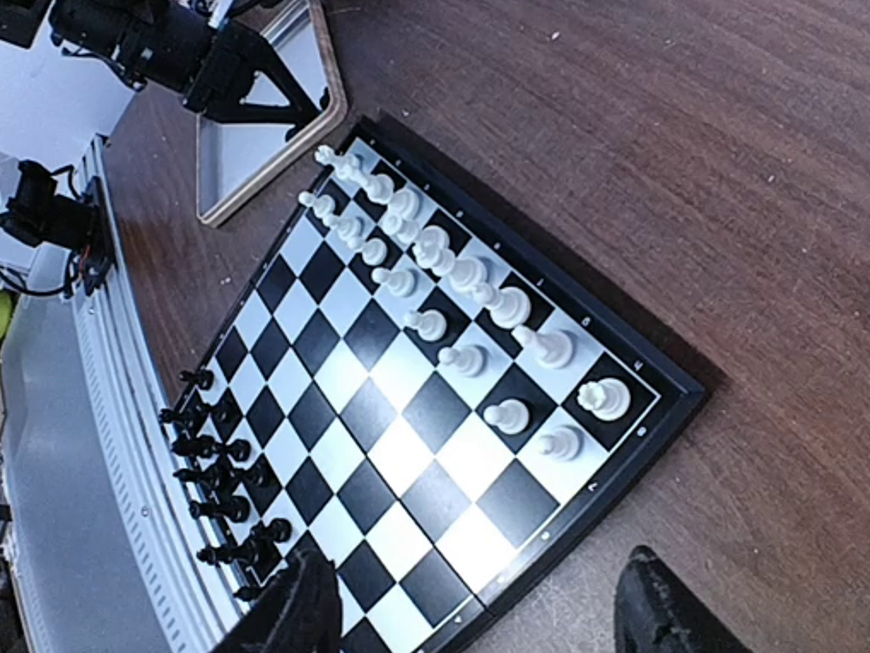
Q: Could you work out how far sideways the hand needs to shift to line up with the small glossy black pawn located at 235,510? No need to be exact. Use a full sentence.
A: To be in line with the small glossy black pawn located at 235,510, the fingertips should slide 15cm to the left.
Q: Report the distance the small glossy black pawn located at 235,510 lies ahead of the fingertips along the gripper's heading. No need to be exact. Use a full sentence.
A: The remaining forward travel before the fingers are even with the small glossy black pawn located at 235,510 is 18cm.
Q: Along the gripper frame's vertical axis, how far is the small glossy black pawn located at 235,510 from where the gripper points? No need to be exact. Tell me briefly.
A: It's 19cm down.
